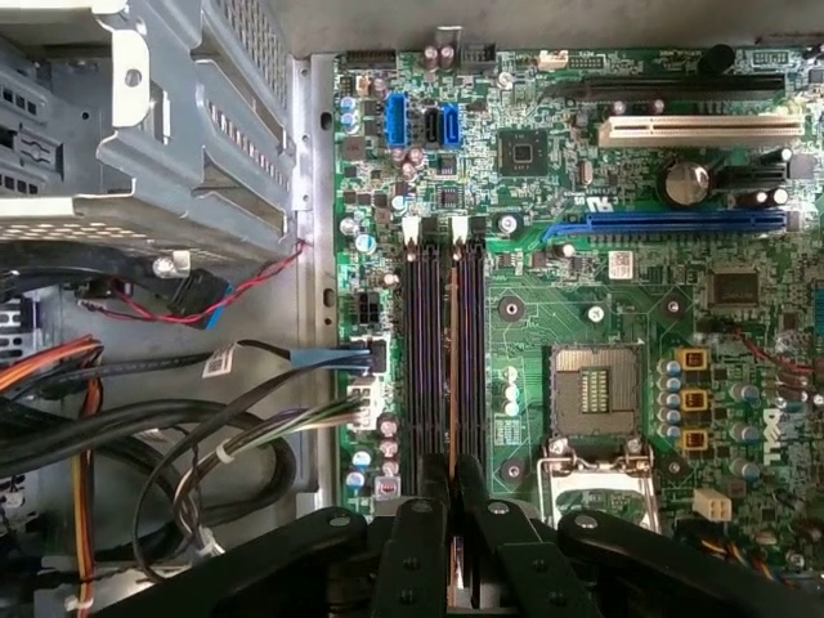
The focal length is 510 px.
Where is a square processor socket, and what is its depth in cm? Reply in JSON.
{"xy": [596, 379], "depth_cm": 23.5}
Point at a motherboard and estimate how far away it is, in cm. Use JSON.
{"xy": [580, 247], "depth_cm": 23.5}
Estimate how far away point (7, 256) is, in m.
0.144
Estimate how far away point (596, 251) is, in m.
0.235
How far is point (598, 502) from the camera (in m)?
0.237
